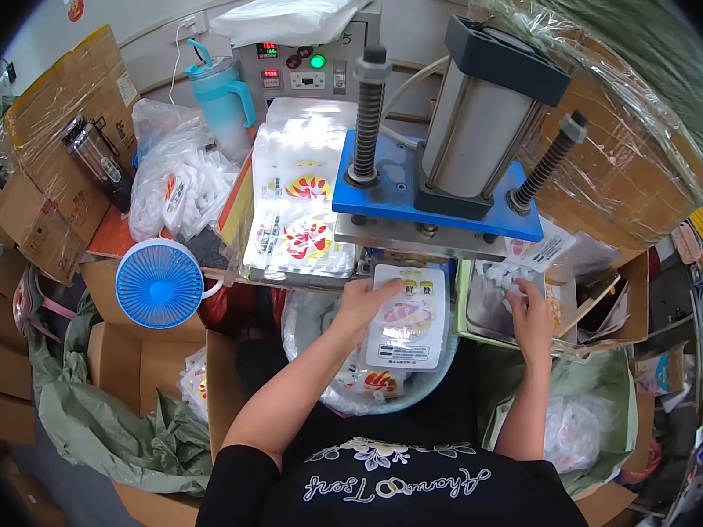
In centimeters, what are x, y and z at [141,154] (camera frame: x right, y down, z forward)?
(-54.3, -28.2, 49.2)

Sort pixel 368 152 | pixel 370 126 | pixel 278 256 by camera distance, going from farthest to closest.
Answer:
pixel 278 256, pixel 368 152, pixel 370 126

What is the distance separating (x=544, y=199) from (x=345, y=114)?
15.61 inches

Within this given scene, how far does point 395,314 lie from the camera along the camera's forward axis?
0.387m

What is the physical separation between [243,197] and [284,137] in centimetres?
14.3

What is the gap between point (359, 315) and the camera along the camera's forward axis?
1.150ft

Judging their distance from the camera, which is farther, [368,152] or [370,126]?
[368,152]

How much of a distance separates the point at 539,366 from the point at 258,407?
392 mm

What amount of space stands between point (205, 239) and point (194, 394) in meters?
0.590

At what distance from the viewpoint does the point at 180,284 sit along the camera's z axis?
16.12 inches

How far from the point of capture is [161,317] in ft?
1.273

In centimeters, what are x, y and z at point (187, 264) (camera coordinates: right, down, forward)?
(-29.1, 0.1, 41.6)

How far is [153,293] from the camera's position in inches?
14.27

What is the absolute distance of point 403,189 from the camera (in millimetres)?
261

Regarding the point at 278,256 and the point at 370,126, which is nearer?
the point at 370,126

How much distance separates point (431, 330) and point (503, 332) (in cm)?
18.1

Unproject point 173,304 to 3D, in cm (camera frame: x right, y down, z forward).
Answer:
(-32.1, 7.2, 40.4)

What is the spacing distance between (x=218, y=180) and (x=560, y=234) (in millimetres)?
670

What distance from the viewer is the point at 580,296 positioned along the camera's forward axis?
39.7cm

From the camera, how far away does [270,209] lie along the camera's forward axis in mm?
478

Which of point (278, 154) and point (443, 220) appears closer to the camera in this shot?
point (443, 220)

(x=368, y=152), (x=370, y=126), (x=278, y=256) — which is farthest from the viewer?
(x=278, y=256)

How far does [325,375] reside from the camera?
1.078 ft
